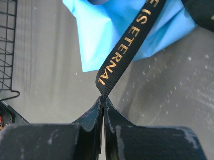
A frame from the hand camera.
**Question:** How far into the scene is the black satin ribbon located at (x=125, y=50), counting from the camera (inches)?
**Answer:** About 4.4 inches

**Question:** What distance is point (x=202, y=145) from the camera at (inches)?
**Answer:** About 6.1 inches

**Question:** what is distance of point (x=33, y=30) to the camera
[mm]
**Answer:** About 284 millimeters

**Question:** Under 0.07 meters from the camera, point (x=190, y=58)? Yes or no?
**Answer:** No

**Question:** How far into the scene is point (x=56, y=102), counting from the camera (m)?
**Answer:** About 0.281 meters

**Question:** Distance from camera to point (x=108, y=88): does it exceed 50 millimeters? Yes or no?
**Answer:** Yes

